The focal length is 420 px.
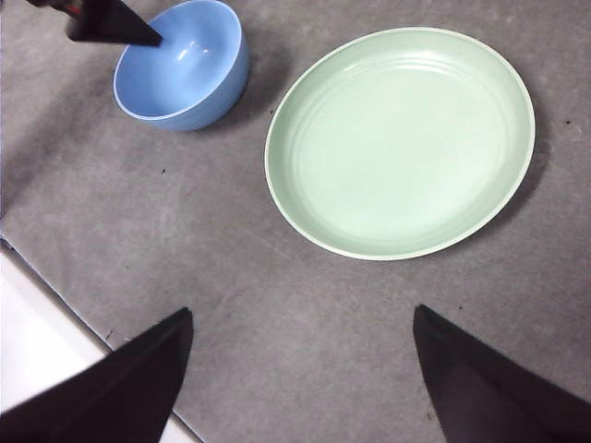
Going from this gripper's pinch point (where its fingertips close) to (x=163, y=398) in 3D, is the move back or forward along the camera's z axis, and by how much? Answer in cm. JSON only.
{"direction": "back", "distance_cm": 2.1}

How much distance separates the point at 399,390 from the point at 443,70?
252mm

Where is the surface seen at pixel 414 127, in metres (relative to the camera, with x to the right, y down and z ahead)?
(0.090, -0.075, 0.337)

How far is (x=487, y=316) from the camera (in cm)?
27.2

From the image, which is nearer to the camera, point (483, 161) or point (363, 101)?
point (483, 161)

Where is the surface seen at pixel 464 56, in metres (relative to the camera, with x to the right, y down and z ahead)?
(0.128, -0.130, 0.333)

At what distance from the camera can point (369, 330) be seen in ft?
0.959

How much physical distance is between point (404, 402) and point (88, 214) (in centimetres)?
34.2

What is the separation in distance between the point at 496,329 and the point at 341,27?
30.2 centimetres

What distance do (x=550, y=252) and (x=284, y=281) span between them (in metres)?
0.186

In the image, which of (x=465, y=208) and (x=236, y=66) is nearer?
(x=465, y=208)

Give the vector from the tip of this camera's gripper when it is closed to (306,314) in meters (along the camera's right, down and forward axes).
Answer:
(0.001, 0.041, 0.188)

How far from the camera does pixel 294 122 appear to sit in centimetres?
36.4

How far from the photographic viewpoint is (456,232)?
0.919 ft

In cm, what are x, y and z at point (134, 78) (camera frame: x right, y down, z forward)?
(-16.6, -14.0, 41.3)

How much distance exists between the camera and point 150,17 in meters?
0.509

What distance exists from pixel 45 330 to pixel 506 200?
0.398 m

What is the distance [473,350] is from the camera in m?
0.093

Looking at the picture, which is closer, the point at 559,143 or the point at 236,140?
the point at 559,143

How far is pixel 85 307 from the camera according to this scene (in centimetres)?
37.7

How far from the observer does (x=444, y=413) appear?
10.2 centimetres

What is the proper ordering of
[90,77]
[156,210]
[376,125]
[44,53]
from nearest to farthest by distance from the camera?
1. [376,125]
2. [156,210]
3. [90,77]
4. [44,53]

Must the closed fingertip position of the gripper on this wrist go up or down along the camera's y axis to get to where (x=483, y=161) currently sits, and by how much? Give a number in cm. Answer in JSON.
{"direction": "up", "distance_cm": 7.2}

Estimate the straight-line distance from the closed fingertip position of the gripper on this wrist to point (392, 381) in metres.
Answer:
0.181

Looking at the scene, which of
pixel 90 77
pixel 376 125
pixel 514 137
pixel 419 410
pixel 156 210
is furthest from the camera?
pixel 90 77

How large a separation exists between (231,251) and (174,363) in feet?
0.806

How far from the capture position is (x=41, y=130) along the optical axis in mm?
493
